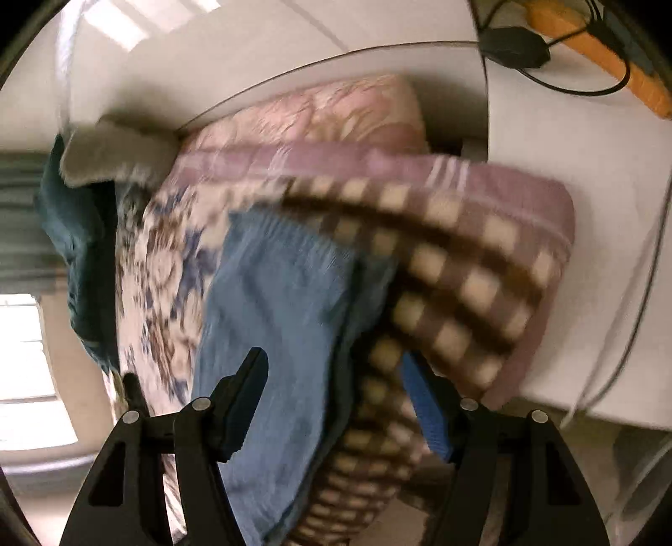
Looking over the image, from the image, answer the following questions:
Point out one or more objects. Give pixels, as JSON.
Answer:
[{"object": "pants", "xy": [273, 315]}]

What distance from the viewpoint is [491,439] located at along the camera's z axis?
0.165ft

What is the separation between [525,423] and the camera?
5.6 cm

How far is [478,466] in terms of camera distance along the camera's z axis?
0.139 feet

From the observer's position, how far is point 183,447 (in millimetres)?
48

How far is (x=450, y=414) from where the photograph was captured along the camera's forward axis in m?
0.066
